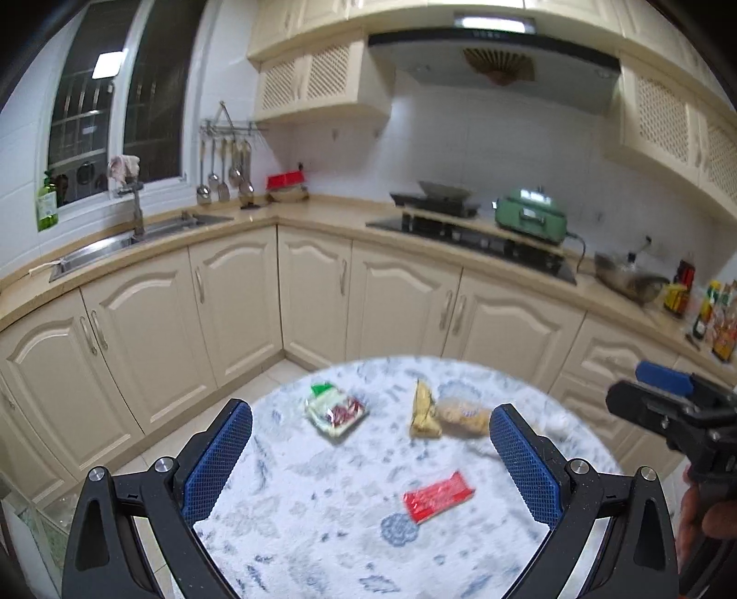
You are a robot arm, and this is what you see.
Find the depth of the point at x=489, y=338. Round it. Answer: about 35 inches
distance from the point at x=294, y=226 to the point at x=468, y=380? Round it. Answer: about 39 inches
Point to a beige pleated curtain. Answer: no beige pleated curtain visible
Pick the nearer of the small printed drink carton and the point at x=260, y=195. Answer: can't see any small printed drink carton
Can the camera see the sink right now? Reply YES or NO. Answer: YES
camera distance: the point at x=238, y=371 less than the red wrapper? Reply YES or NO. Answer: NO
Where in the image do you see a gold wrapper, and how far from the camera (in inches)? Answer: x=423, y=409, 15 inches
